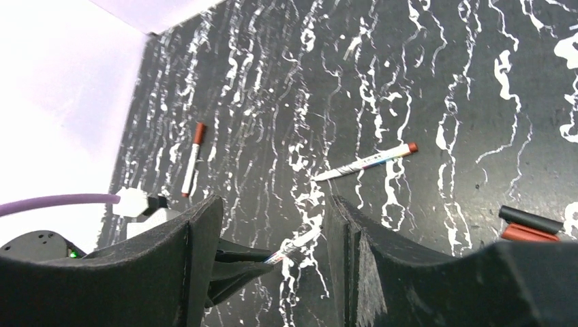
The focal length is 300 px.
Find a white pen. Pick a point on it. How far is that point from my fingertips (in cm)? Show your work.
Where the fingertips would meet: at (272, 200), depth ≈ 14.9 cm
White pen: at (406, 149), depth ≈ 32.0 cm
Forward = object depth − fingertip depth = 32.0 − 14.9 = 17.1 cm
Right of the fingertips ≈ 13.5 cm
Down from the fingertips ≈ -3.6 cm
Total distance = √(forward² + right² + down²) = √(17.1² + 13.5² + (-3.6)²) = 22.1 cm
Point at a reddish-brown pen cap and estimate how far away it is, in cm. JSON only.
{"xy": [198, 141], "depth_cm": 55.3}
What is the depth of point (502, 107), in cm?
28.4
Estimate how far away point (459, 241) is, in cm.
27.7
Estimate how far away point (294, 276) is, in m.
0.370
